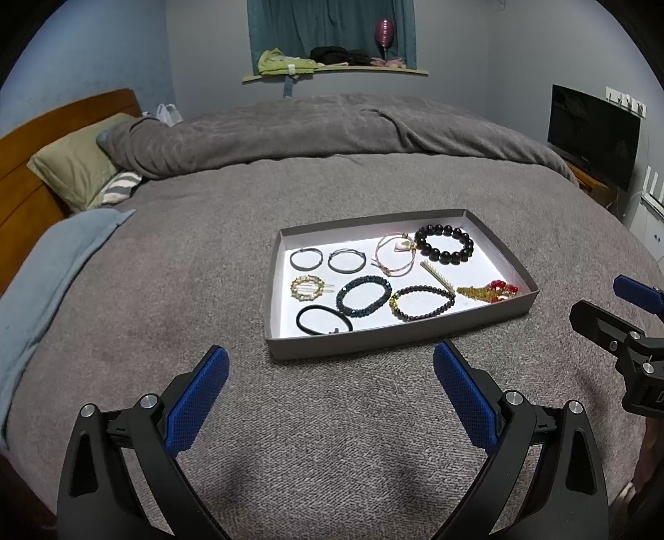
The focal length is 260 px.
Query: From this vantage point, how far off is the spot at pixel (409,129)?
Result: Approximately 646 millimeters.
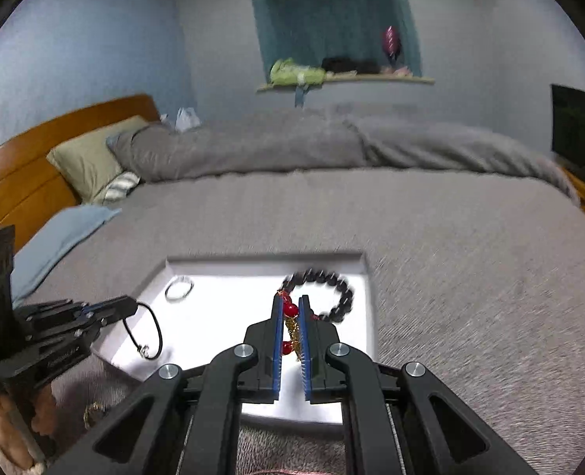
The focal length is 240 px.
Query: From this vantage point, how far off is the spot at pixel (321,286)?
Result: Approximately 273 millimeters.
